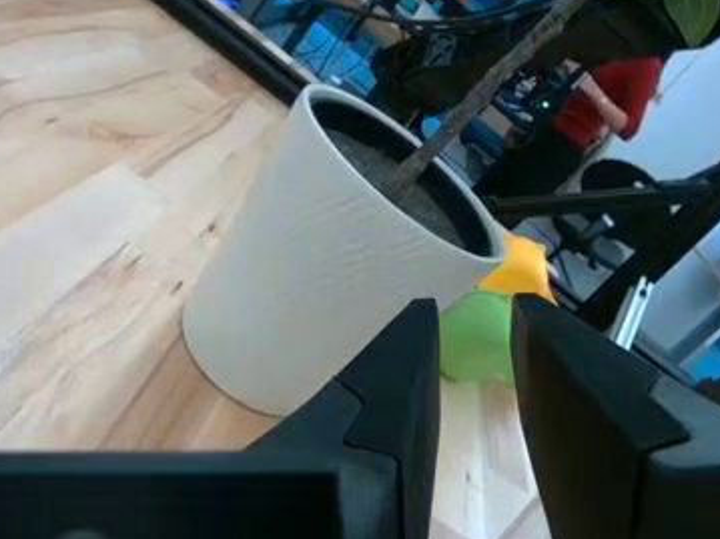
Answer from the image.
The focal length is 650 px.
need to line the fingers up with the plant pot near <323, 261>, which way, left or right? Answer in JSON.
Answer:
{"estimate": "left"}
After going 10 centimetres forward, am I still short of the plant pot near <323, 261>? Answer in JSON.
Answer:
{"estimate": true}
